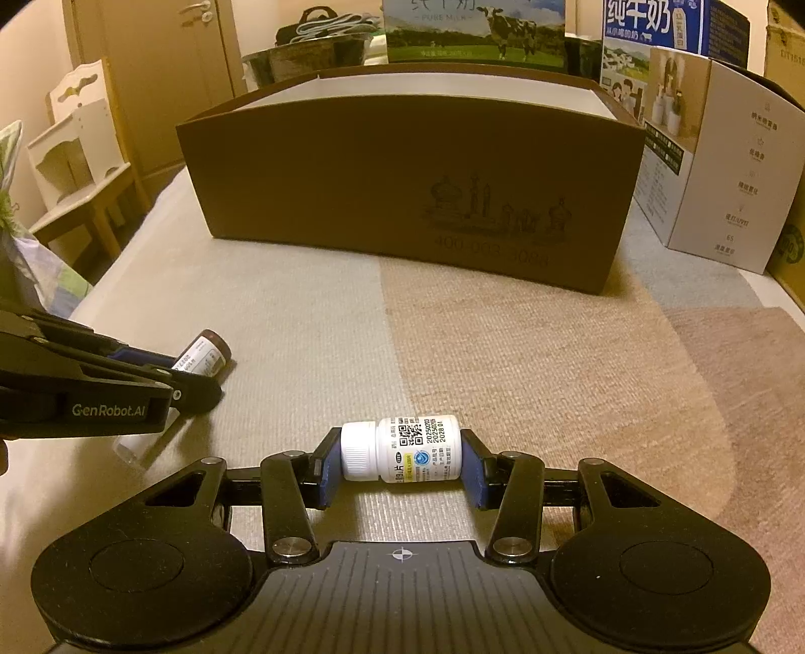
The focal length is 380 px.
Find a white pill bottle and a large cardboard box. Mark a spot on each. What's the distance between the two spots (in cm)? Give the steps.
White pill bottle: at (398, 451), depth: about 12.4 cm
Large cardboard box: at (457, 164), depth: about 19.8 cm
Offset in the image plane: about 14.5 cm
Depth offset = 19.8 - 12.4 = 7.4 cm
Straight-line distance = sqrt(offset in the image plane^2 + depth offset^2) = sqrt(14.5^2 + 7.4^2) = 16.3 cm
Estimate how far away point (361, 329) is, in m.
0.220
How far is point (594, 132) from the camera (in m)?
0.154
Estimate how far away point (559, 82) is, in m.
0.307
